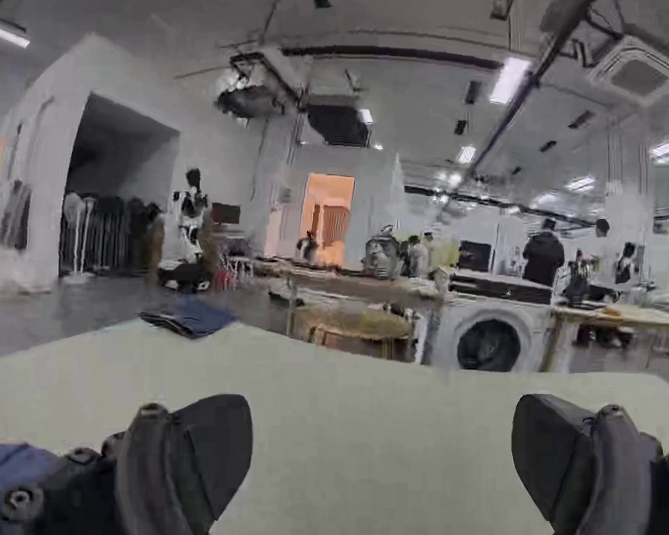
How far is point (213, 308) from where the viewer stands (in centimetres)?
103.8

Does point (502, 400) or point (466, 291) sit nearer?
point (502, 400)

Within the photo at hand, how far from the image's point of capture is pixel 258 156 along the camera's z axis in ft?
20.403

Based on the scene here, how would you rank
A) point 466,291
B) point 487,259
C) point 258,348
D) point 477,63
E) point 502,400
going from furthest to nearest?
point 487,259 → point 477,63 → point 466,291 → point 258,348 → point 502,400

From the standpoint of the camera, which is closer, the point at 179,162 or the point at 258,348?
the point at 258,348

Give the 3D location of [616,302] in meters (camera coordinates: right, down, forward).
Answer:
(4.151, 0.564, 2.909)

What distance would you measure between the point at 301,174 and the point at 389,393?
6660 millimetres

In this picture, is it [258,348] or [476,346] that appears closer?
[258,348]

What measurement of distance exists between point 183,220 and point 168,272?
0.687 m

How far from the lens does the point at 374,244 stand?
1.745 metres

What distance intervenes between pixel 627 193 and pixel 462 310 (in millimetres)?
6707

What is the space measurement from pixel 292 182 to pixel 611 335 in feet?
23.150

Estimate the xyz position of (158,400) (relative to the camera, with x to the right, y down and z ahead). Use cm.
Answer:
(-35.9, 26.2, 48.3)

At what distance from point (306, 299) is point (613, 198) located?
7.186m

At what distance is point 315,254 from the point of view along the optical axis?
396.1cm

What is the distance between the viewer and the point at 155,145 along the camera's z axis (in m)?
4.483

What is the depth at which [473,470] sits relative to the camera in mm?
396

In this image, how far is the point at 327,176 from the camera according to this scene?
669.4 centimetres

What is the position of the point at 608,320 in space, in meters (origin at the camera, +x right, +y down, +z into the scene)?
(1.526, 0.321, 1.124)

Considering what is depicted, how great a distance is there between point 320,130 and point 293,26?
237.4 centimetres

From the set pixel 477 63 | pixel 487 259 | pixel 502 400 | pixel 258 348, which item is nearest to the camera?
pixel 502 400

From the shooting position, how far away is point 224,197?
5.704 meters

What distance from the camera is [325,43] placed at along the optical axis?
365.9cm
